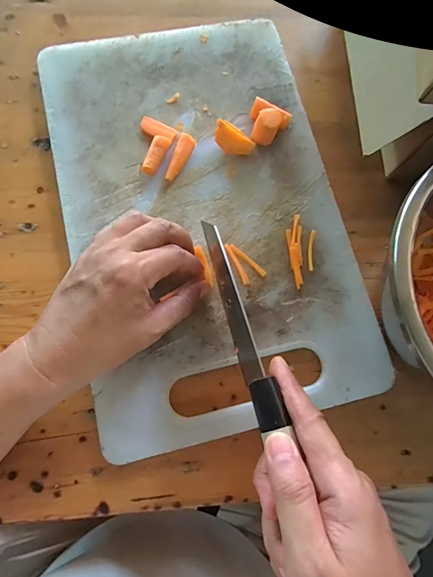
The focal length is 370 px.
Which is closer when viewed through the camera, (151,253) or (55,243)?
(151,253)

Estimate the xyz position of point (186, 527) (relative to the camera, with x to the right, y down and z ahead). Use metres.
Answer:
(-0.030, 0.239, 0.364)

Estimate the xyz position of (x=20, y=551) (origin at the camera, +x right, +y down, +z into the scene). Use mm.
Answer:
(-191, 256, 354)

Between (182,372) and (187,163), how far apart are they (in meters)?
0.19

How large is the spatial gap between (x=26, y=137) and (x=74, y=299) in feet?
0.68

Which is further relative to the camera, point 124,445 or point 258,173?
point 258,173

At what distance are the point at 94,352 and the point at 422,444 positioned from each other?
280 mm

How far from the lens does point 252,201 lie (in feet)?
1.13

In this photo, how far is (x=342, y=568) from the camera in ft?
0.56

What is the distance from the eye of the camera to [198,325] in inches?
12.34

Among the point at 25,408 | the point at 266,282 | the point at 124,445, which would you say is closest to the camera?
the point at 25,408

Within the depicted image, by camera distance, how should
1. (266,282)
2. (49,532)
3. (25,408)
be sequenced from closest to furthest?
(25,408)
(266,282)
(49,532)

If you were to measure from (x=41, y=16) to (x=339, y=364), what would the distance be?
469mm

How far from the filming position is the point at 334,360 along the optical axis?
12.37 inches

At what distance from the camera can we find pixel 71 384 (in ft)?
0.80

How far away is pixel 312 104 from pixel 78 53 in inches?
9.76

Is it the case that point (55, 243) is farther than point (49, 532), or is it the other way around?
point (49, 532)

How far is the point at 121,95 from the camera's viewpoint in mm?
362

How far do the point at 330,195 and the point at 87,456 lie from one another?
31.3cm

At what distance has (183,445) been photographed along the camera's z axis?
290mm

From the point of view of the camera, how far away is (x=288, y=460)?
0.20 m

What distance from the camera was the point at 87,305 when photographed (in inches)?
9.58

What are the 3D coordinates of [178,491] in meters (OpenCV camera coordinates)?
(-0.030, 0.162, 0.290)
